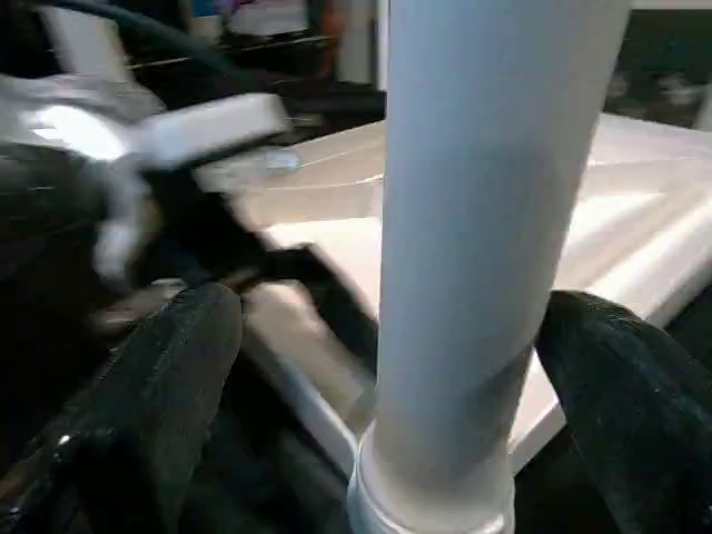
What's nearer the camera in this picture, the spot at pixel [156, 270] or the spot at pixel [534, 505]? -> spot at pixel [534, 505]
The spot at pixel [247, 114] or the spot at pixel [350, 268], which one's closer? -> spot at pixel [247, 114]
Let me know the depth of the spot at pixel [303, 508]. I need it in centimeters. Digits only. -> 18.9
